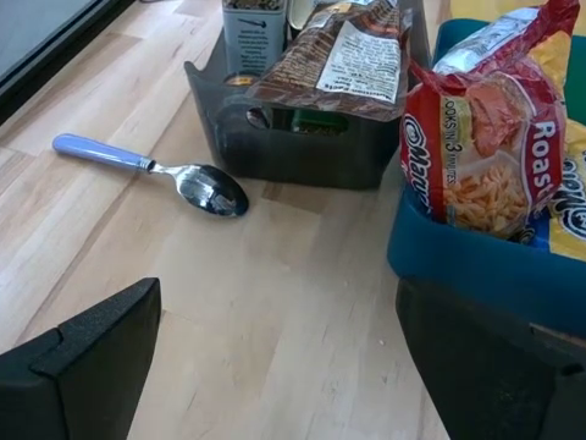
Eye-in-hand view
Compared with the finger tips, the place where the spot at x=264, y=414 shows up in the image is lower.
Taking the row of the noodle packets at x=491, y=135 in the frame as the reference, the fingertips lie below it.
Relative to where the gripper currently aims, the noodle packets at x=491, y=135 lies 9 centimeters right and 4 centimeters up.
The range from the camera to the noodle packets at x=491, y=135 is 15 centimeters.
